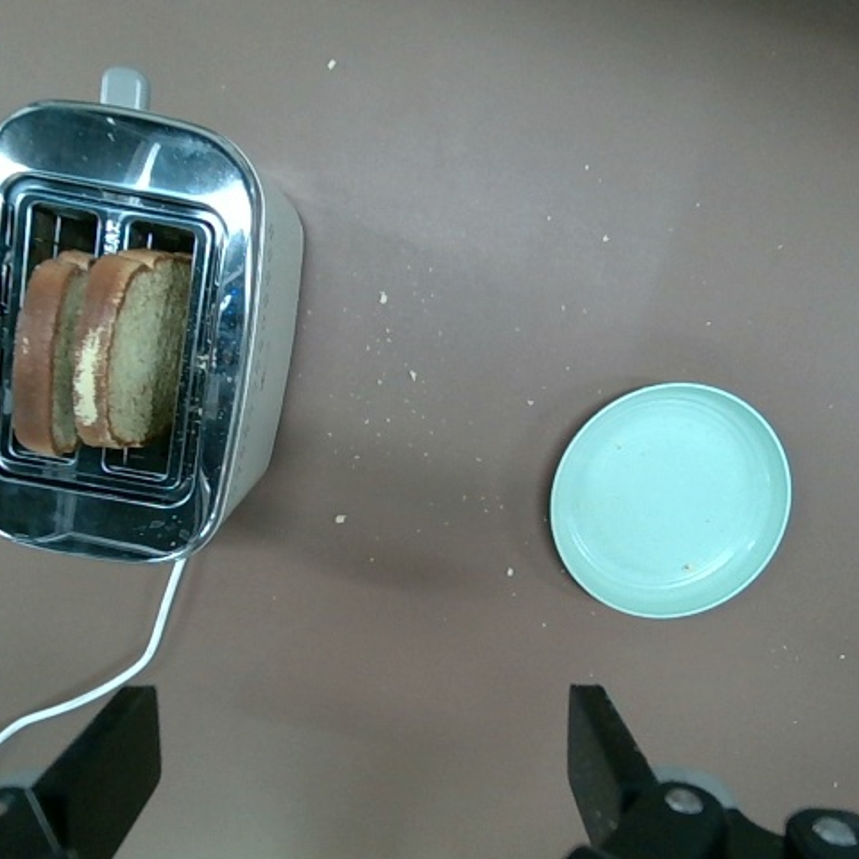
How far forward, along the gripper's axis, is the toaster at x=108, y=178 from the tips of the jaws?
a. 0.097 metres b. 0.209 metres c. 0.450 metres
b
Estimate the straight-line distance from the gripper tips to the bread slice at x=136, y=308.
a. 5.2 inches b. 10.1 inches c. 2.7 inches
b
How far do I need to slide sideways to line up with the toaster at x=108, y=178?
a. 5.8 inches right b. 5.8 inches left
b
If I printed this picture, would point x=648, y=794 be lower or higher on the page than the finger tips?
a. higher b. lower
b
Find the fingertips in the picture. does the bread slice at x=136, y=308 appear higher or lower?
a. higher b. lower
a
